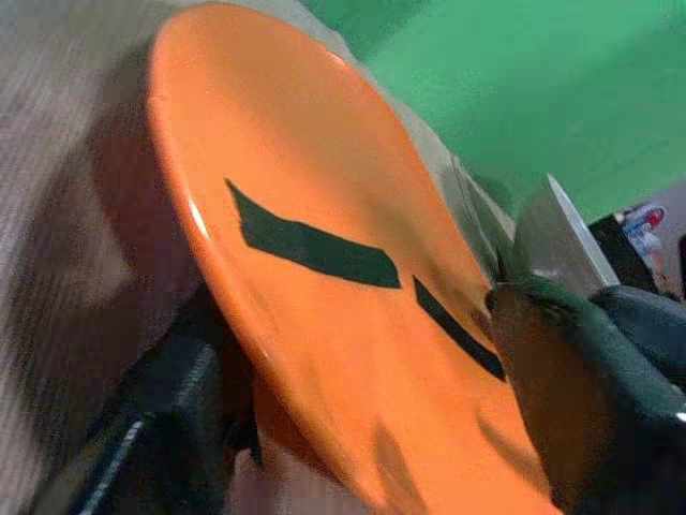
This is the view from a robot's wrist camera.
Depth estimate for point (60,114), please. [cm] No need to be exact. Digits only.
11

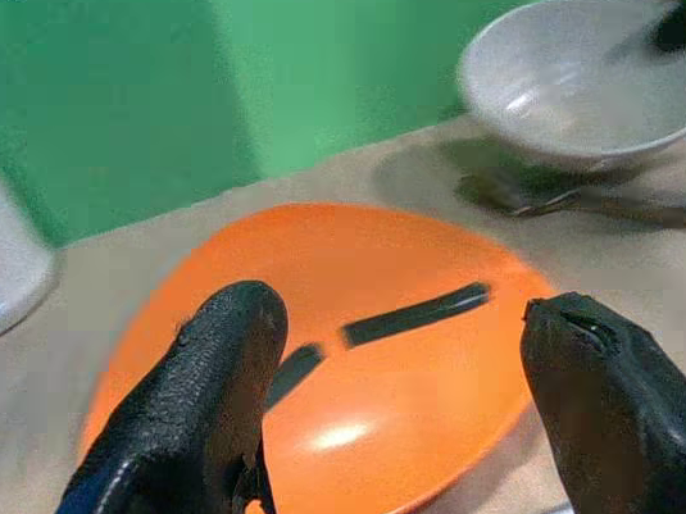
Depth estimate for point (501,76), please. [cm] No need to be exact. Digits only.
42

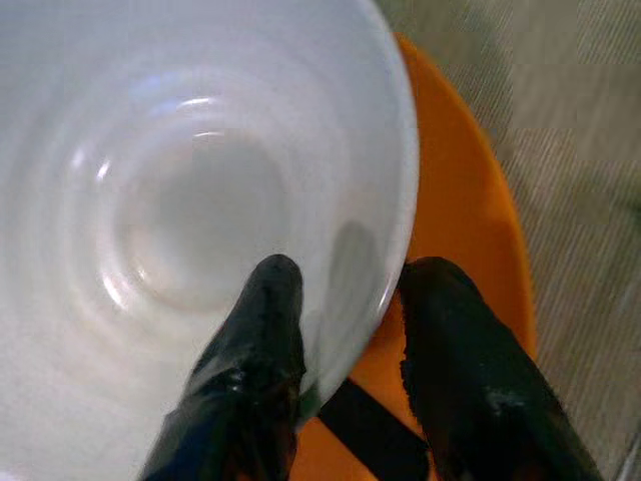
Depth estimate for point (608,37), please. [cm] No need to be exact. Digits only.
14

